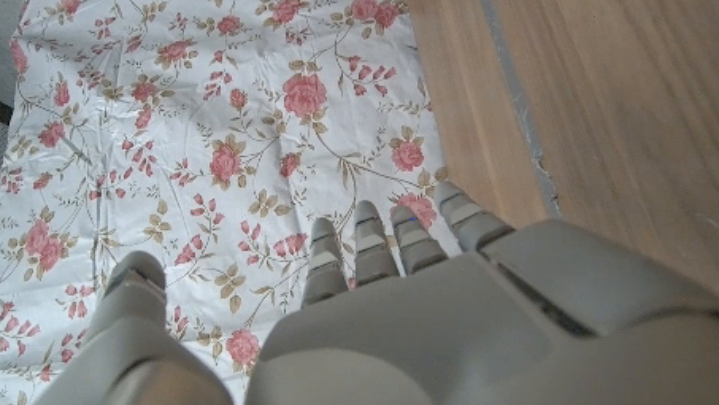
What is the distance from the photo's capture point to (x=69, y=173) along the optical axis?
629 millimetres

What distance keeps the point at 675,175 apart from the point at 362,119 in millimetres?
471

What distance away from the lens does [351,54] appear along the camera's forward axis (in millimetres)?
625

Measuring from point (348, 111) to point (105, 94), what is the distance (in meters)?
0.499

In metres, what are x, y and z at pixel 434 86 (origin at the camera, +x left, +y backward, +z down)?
(-0.105, -0.521, -0.155)

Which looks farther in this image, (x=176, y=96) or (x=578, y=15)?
(x=176, y=96)

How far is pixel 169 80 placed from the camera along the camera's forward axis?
66.5cm

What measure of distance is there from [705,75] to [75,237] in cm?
78.8

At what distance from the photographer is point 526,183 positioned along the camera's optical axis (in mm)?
284

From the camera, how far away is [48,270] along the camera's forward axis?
579 millimetres

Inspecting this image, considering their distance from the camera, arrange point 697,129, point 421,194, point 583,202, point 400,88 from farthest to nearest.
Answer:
point 400,88 > point 421,194 > point 583,202 > point 697,129

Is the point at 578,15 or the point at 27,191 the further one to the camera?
the point at 27,191

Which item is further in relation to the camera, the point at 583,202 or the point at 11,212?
the point at 11,212

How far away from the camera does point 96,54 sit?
0.718m

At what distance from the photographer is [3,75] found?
1.177 metres

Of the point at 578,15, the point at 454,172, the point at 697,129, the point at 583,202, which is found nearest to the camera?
the point at 697,129

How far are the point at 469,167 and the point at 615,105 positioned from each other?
0.827 feet

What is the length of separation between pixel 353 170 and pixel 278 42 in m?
0.290

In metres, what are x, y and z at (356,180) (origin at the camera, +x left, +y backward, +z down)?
(0.008, -0.564, -0.033)

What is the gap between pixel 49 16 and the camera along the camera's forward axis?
784 mm

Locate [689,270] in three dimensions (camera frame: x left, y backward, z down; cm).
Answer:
(-12.8, -15.4, 2.4)

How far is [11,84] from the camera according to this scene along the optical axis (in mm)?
1225

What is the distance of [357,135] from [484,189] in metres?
0.259
